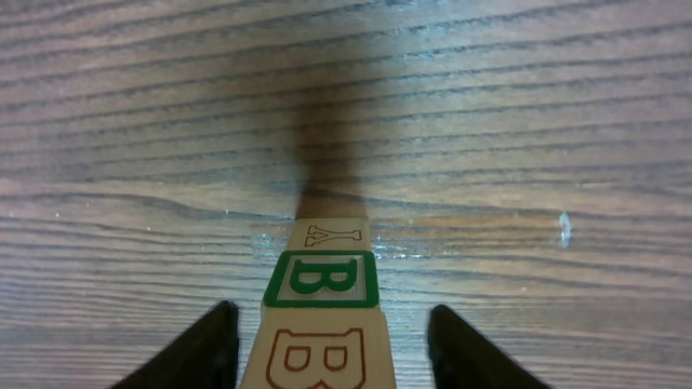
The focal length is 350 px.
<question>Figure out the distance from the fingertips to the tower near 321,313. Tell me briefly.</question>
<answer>Distance from the claw tips to the tower near 321,313 is estimated at 1.7 cm.</answer>
